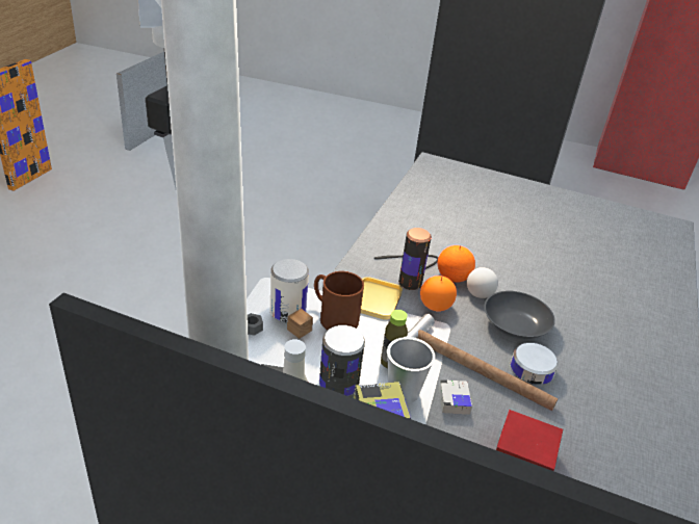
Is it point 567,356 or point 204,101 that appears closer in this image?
point 204,101

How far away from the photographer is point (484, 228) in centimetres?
169.1

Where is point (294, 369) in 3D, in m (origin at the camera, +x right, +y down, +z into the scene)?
(-0.078, 0.154, 0.950)

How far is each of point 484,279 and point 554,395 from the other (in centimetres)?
29.2

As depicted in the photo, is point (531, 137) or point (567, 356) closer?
point (567, 356)

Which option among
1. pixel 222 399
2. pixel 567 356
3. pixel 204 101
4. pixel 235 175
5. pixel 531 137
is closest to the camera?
pixel 222 399

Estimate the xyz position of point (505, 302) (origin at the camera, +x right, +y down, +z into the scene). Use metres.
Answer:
(0.332, 0.086, 1.422)

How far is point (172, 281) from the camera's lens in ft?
8.944

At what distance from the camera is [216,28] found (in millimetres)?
657

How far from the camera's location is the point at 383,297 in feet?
4.655

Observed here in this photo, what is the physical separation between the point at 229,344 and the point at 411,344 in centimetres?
45.8

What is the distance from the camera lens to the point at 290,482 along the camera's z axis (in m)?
0.645

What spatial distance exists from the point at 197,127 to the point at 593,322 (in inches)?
40.60

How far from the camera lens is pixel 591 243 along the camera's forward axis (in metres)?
1.677

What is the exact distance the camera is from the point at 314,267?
9.476 ft

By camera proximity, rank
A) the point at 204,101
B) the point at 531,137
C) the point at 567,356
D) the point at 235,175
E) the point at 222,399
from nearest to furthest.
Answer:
the point at 222,399
the point at 204,101
the point at 235,175
the point at 567,356
the point at 531,137

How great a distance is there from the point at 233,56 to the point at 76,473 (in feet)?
5.480

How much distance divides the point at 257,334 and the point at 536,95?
1676 millimetres

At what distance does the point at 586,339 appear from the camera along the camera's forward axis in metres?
1.373

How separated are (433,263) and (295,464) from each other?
95.9 centimetres

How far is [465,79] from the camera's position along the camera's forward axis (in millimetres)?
2570

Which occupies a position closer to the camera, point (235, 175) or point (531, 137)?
point (235, 175)

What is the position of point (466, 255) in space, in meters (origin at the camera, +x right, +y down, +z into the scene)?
(0.255, -0.015, 1.453)
